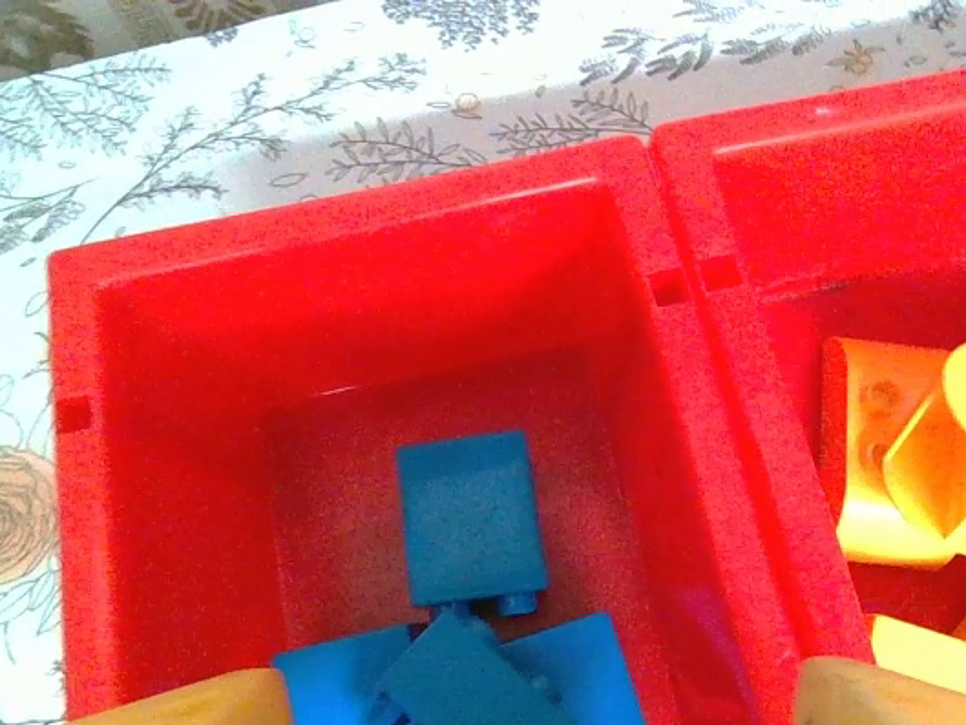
Q1. How much is the width of the blue lego near <468, 488>? Measure in centimeters. Answer in JSON.
A1. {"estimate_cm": 3.1}

Q2. In this picture, how far from the camera is the red three-compartment container? Measure in centimeters. Answer in JSON.
A2. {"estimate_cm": 15.0}

Q3. Distance from the red three-compartment container near <621, 300> to the blue lego near <468, 488>? Measure in centimeters. Answer in JSON.
A3. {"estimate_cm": 5.6}

